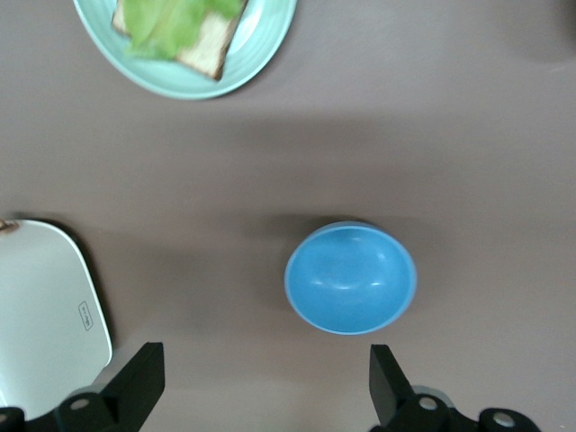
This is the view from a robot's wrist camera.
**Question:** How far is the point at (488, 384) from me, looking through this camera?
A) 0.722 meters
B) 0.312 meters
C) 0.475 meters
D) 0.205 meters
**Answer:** C)

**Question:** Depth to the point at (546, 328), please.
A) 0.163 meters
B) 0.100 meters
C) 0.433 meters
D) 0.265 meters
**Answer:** C)

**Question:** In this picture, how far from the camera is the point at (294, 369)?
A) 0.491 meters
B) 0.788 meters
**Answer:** A)

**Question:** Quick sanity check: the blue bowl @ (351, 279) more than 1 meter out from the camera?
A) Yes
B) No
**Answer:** B)

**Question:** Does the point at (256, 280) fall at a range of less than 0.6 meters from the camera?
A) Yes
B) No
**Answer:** A)

